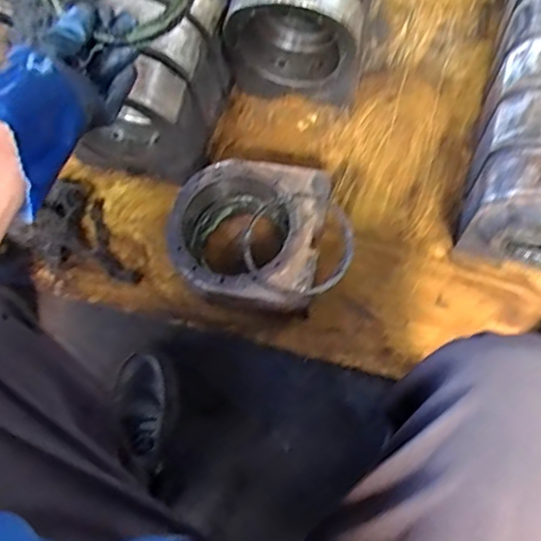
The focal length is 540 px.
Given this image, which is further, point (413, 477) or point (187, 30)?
point (187, 30)

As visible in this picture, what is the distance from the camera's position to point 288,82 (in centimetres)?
104.3

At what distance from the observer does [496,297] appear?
2.965 feet

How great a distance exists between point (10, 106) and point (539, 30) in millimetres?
758

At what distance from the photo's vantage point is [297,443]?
0.858 meters

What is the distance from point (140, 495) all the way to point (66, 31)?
0.444 meters

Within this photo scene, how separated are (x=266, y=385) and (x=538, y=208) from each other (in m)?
0.489

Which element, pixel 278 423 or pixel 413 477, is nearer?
pixel 413 477

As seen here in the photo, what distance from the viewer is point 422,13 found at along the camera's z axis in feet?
3.626

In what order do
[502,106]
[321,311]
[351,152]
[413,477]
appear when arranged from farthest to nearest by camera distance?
1. [351,152]
2. [321,311]
3. [502,106]
4. [413,477]

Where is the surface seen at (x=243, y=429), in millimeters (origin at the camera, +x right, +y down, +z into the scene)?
(-41, 252, 870)

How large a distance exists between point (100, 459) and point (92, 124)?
1.041 feet

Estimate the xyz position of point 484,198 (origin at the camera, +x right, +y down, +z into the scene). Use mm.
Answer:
(308, -103, 763)

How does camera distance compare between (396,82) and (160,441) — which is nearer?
(160,441)

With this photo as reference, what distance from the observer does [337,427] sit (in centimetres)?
86.1

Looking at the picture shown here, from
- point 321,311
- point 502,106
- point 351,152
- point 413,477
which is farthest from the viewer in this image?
point 351,152

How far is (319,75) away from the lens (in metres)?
1.019

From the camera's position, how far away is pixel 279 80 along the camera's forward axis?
103.3 centimetres

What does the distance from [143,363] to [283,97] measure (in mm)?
563

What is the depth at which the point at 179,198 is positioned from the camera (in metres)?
0.899

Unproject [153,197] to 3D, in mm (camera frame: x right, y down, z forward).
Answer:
(-216, -135, 1023)

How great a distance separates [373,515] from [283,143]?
77.1cm

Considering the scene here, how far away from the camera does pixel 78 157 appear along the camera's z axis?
3.400 ft
